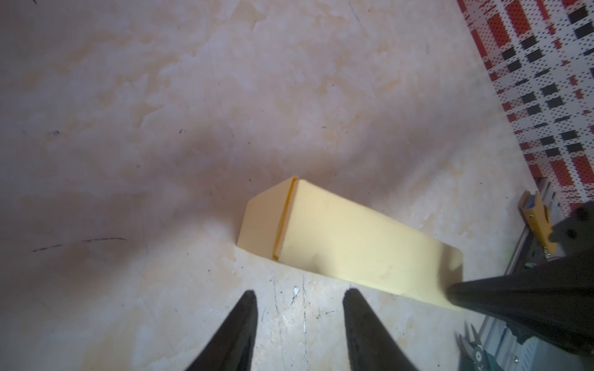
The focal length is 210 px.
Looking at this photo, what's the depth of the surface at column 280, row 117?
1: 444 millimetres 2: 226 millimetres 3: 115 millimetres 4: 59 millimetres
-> 2
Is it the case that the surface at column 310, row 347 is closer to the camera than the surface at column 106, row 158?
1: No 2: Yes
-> 1
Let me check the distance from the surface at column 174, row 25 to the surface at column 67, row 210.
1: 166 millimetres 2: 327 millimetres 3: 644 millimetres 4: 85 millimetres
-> 1
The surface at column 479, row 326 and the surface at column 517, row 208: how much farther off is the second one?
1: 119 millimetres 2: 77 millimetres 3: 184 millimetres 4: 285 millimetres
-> 1
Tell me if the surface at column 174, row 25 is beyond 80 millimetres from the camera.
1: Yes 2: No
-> 1
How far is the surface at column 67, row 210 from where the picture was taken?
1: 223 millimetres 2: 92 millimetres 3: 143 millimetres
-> 3
